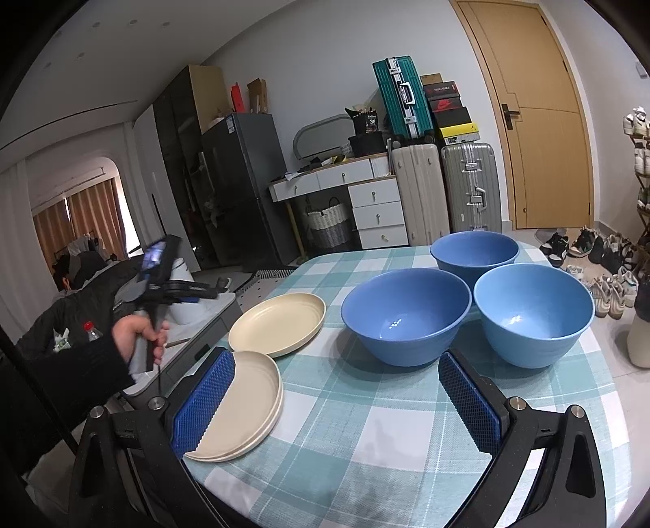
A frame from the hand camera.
Between the spot at column 196, row 247 and the spot at column 309, row 478, what's closest to the camera?

The spot at column 309, row 478

If you measured from the camera, would the spot at column 244, row 395 or the spot at column 488, row 150 be closer?

The spot at column 244, row 395

Can you tell if the spot at column 520, row 204 is closer to the camera than the spot at column 355, row 318?

No

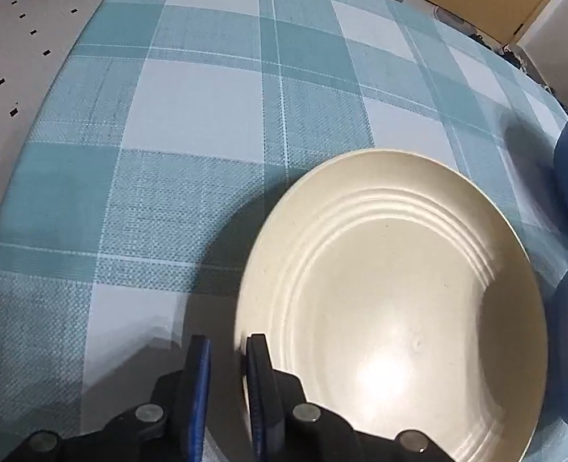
Between the spot at column 380, row 8 and the spot at column 422, row 396, what's closest to the camera?

The spot at column 422, row 396

If you measured from the camera, would the spot at column 148, row 268 or the spot at column 36, row 76 be closer?

The spot at column 148, row 268

Can you tell if the spot at column 123, row 80 is closer to the camera than the spot at column 400, row 379?

No

